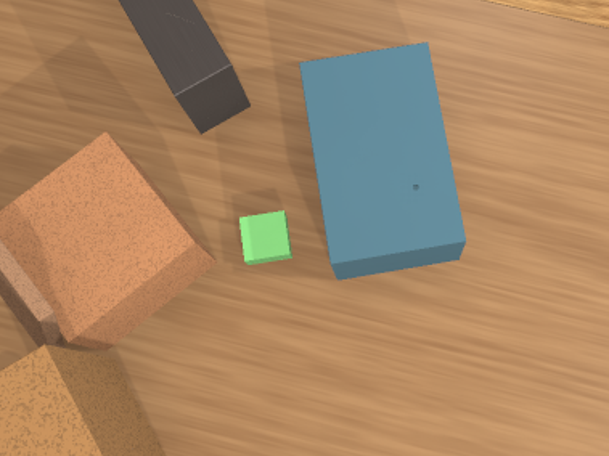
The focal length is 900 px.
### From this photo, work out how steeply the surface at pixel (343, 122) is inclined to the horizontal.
0°.

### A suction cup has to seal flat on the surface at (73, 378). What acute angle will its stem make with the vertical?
90°.

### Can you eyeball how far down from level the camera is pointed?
77°.

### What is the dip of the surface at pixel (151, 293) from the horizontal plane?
90°.

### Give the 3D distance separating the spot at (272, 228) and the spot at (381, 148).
108 mm.

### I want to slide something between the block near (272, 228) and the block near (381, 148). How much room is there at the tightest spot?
30 mm.

